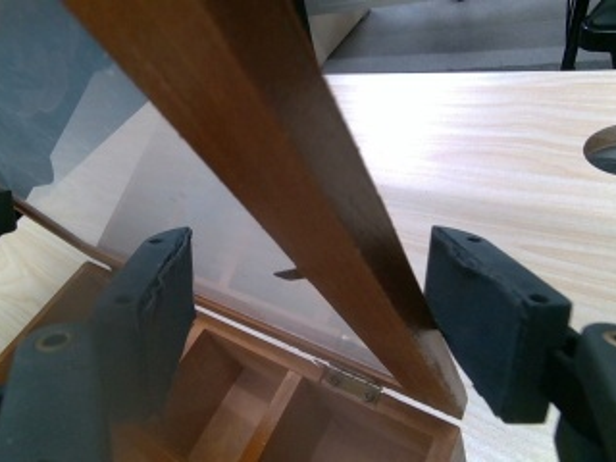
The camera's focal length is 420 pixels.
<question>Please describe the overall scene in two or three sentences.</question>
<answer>A reddish-brown wooden box with divided compartments stands open on a pale wood-grain table, and its wooden-framed lid with a transparent panel is raised. Dark gripper fingers appear on both sides of the view, with part of the lid's frame between them. A grey floor and part of a black chair are visible in the background.</answer>
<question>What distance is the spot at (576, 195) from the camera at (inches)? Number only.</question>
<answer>10.3</answer>
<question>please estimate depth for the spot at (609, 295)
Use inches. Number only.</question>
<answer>8.6</answer>
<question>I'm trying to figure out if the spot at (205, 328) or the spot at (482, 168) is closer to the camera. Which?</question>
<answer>spot at (205, 328)</answer>
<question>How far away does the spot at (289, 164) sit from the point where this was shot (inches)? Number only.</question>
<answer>1.9</answer>
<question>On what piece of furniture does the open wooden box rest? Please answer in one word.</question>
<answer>Table</answer>
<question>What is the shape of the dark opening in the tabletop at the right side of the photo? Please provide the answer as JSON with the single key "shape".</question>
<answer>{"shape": "round"}</answer>
